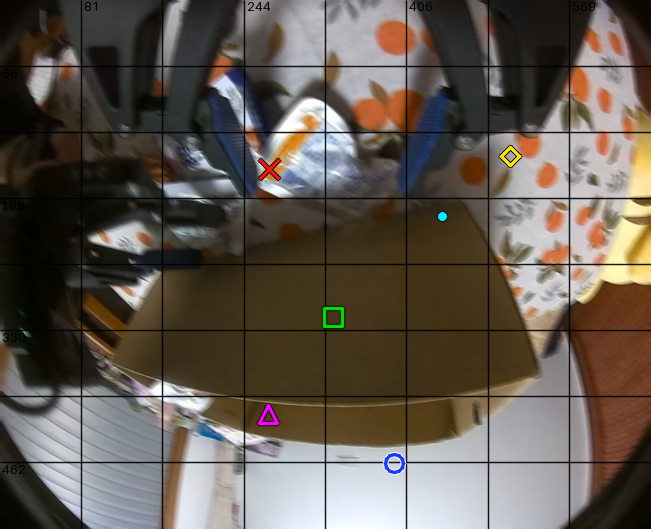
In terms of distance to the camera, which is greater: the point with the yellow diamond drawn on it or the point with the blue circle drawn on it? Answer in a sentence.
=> Between the point with the blue circle drawn on it and the point with the yellow diamond drawn on it, the one that lies farther from the camera is the point with the blue circle drawn on it.
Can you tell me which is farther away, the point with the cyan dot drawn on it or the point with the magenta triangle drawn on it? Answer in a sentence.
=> Of the two, the point with the cyan dot drawn on it and the point with the magenta triangle drawn on it, the farther is the point with the magenta triangle drawn on it.
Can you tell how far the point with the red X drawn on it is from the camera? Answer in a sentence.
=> From the lens, the point with the red X drawn on it is about 131 mm away.
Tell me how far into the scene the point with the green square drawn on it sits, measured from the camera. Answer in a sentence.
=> The scene depth at the point with the green square drawn on it is 113 mm.
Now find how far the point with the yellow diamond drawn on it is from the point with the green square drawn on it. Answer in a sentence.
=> The direct distance between the point with the green square drawn on it and the point with the yellow diamond drawn on it works out to 146 mm.
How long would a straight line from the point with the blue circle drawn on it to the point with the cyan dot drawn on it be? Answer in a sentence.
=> From the point with the blue circle drawn on it to the point with the cyan dot drawn on it it is 1945 mm.
